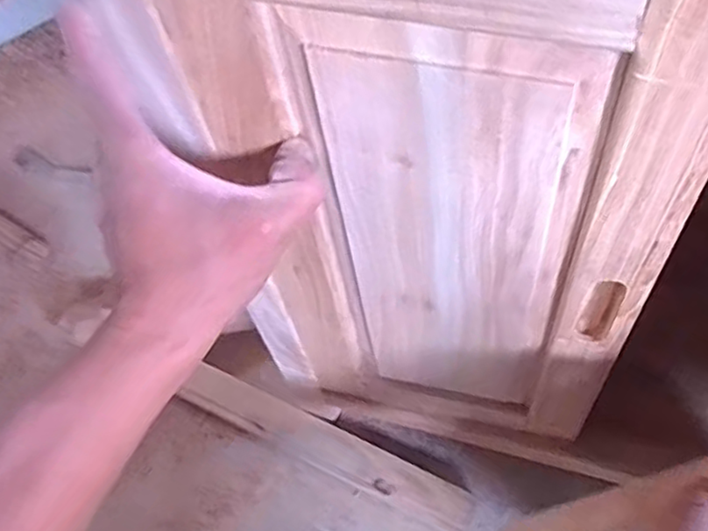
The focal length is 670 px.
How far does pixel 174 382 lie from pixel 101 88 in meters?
0.14

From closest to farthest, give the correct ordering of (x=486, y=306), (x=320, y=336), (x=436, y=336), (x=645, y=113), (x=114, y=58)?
1. (x=645, y=113)
2. (x=114, y=58)
3. (x=486, y=306)
4. (x=436, y=336)
5. (x=320, y=336)

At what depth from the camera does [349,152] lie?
33.5 cm

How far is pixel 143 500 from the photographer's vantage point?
0.72 meters

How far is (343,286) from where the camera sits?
467 millimetres

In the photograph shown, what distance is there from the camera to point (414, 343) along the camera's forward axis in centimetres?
51.0

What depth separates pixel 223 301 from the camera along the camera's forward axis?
0.33 metres

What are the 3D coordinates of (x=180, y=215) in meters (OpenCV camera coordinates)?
(-0.078, -0.023, 0.318)

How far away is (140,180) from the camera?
31.6cm

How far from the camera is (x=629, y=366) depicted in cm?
84.2

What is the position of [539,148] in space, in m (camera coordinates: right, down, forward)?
(0.083, -0.052, 0.292)

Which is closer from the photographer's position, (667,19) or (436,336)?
(667,19)

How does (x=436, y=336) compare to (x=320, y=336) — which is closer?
(x=436, y=336)

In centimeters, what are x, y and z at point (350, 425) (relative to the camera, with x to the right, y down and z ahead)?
(-0.2, 17.3, 72.8)

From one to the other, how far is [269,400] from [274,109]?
1.533 ft

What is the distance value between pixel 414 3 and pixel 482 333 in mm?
269

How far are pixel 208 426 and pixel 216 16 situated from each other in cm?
54.2

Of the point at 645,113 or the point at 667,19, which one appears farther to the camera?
the point at 645,113

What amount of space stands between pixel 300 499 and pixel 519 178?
0.49 metres

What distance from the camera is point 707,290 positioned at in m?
0.77

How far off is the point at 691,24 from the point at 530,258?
0.559 feet

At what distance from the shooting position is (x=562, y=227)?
13.56 inches

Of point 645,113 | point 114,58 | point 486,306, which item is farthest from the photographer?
point 486,306
